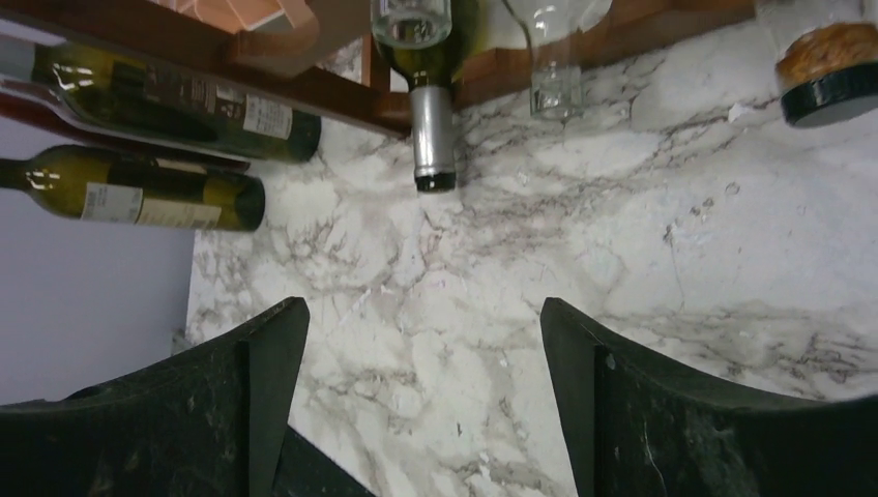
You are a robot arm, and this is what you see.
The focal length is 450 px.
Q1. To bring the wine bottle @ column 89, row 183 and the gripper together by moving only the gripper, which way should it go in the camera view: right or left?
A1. Left

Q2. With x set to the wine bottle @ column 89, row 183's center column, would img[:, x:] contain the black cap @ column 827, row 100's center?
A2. Yes

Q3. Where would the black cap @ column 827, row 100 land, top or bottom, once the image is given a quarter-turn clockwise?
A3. Bottom

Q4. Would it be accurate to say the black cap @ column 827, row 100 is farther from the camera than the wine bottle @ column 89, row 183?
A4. No

